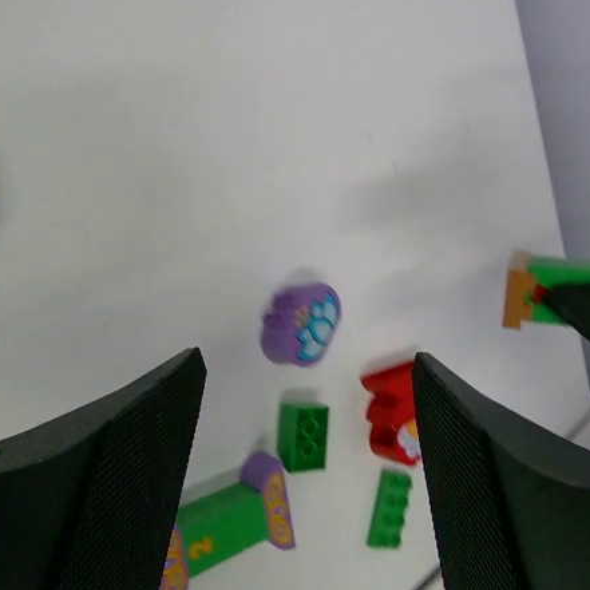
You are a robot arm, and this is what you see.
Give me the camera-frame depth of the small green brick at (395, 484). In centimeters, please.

The small green brick at (395, 484) sits 45.5 centimeters from the camera.

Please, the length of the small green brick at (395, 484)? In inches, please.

Based on the photo, the length of the small green brick at (395, 484) is estimated at 2.5 inches.

